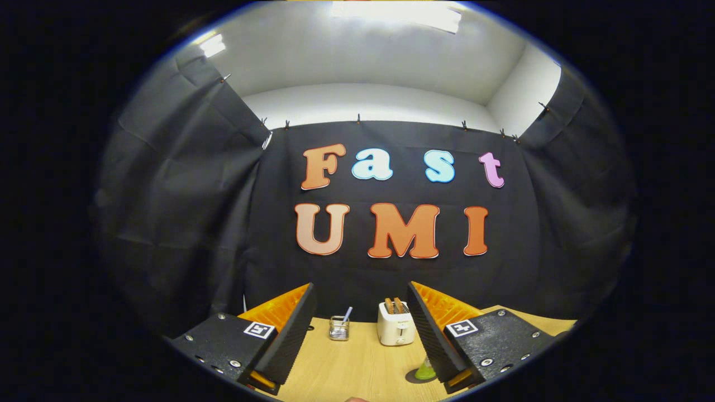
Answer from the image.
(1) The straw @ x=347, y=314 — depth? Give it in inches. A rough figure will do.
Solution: ~23 in
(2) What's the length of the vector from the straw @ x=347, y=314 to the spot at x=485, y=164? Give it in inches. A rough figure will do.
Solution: ~47 in
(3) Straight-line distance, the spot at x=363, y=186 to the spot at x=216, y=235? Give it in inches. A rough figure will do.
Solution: ~32 in
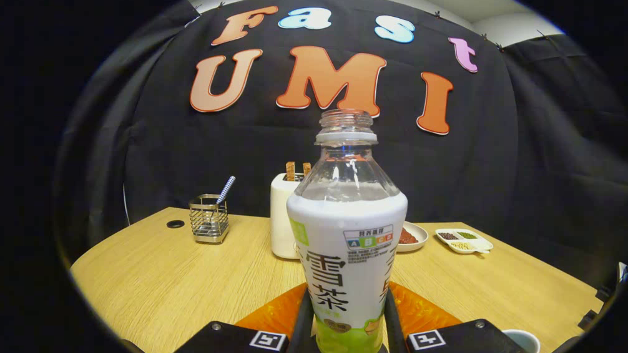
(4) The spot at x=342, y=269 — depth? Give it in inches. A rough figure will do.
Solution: ~3 in
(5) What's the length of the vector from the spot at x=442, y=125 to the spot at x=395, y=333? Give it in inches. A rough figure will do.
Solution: ~31 in
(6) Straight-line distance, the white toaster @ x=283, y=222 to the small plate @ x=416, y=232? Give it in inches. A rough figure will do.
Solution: ~13 in
